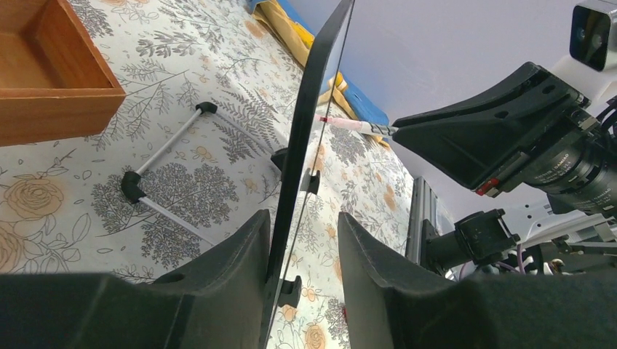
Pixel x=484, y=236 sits 0.530 m from the camera.
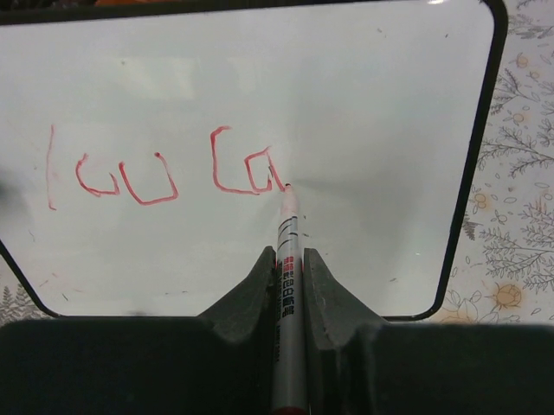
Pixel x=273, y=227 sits 0.228 m from the camera.
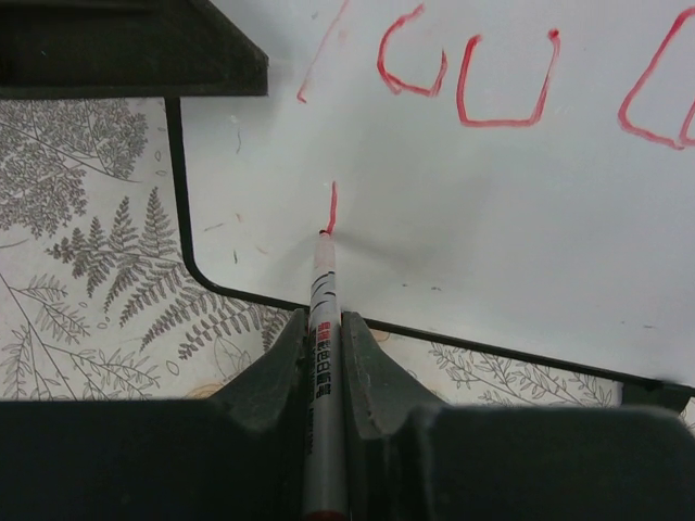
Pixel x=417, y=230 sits 0.194 m from the camera.
